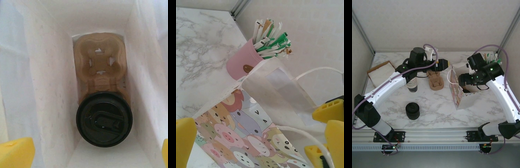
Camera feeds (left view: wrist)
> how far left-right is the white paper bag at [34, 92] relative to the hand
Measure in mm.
62 mm to the left or so.
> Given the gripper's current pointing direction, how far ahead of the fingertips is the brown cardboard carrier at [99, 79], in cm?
22.5 cm along the approach axis.
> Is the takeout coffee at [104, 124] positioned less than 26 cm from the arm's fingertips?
yes
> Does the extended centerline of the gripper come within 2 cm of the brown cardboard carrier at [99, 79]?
no
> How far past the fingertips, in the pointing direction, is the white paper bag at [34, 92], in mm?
Approximately 56 mm.
